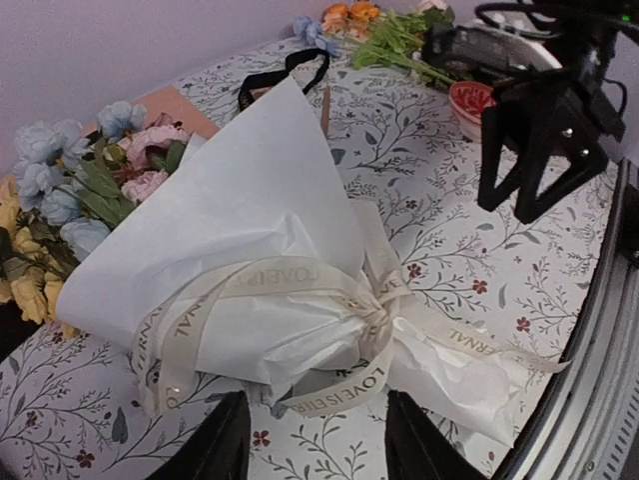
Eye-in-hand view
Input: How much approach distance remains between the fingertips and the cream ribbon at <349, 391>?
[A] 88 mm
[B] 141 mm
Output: [A] 88 mm
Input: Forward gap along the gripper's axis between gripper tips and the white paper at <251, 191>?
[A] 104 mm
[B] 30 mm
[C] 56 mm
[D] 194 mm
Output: [D] 194 mm
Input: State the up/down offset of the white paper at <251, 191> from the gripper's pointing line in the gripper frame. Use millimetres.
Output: 4 mm up
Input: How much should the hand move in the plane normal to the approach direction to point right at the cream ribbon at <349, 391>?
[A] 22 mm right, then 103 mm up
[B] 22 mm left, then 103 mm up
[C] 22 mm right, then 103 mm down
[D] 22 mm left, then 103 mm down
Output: [C] 22 mm right, then 103 mm down
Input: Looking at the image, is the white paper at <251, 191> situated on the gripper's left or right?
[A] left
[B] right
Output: [A] left
